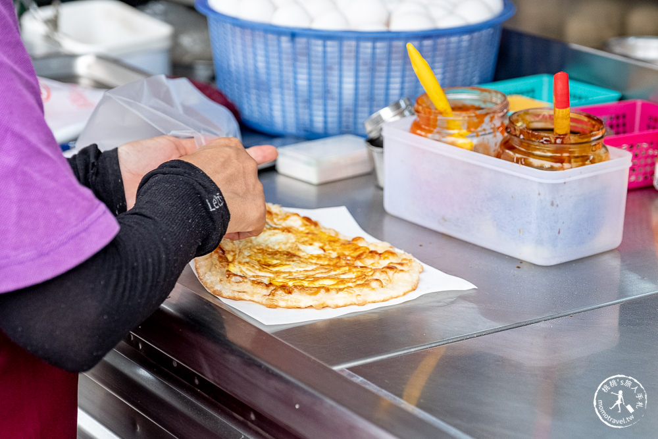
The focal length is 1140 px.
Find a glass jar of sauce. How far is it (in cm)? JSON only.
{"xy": [550, 145], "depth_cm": 108.9}
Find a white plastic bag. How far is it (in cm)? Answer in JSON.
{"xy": [156, 114], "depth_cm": 127.6}
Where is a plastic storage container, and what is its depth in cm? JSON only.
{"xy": [505, 199], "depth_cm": 111.1}
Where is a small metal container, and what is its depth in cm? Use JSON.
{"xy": [376, 131], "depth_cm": 133.1}
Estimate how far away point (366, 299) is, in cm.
103.6
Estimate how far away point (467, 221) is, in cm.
115.2
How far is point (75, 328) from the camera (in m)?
0.859
